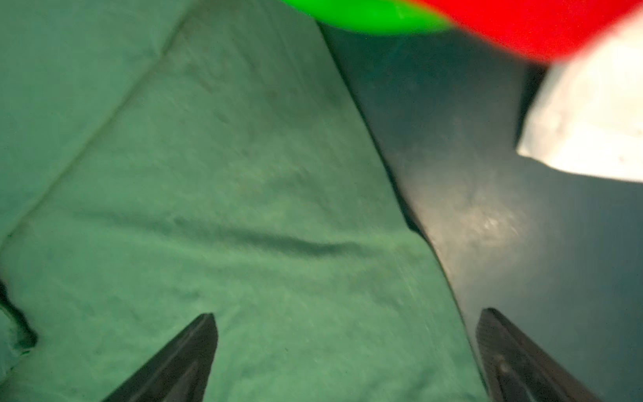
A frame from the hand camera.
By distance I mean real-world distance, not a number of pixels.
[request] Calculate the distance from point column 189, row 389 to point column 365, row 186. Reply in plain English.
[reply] Just about 12 cm.
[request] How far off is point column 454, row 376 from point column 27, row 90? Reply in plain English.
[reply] Just about 36 cm.
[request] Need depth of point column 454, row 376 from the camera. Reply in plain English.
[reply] I'd estimate 18 cm.
